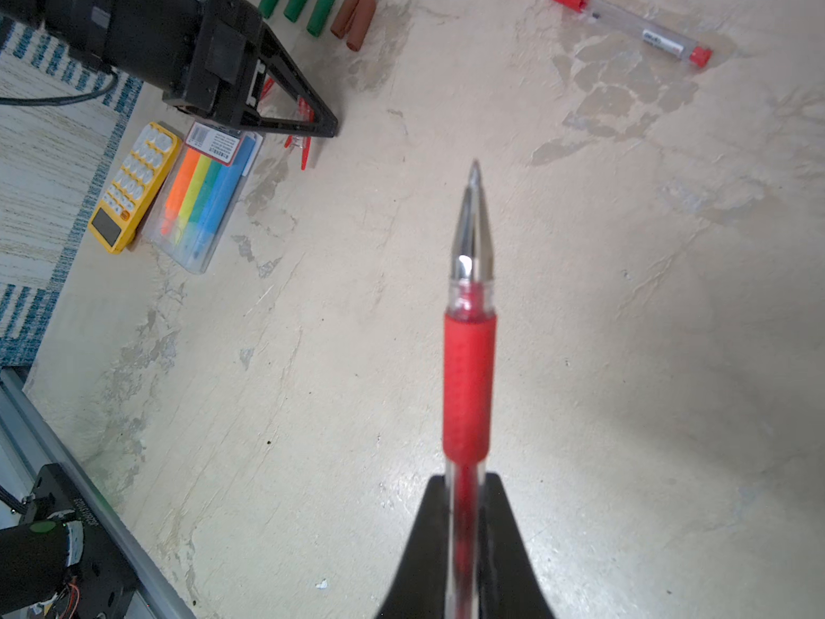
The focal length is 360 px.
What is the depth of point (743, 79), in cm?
18.7
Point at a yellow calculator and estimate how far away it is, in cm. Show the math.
Position in the image: (124, 200)
Edges: (101, 243), (165, 128)
Span in pixels = √((165 − 101)² + (243 − 128)²) = 132 px
True span ≈ 14.1 cm
Depth = focal length × true span / span in pixels = 360 × 14.1 / 132 = 38.5 cm
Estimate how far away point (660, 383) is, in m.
0.177
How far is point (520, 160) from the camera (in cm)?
23.0
